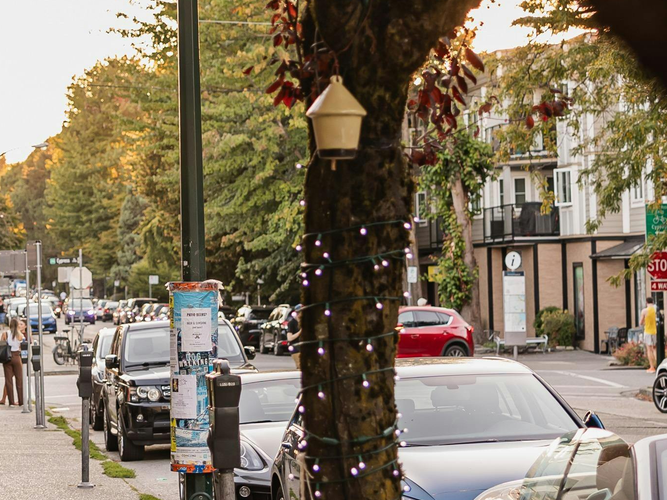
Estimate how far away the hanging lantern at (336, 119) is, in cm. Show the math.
Edges: (334, 76), (334, 164)
Real size ~ 30.0 cm
Size in the image = 164 - 76 = 88 px
Focal length ~ 1940 px
Depth = focal length * real size / size in the image = 1940 * 30.0 / 88 = 661.4 cm
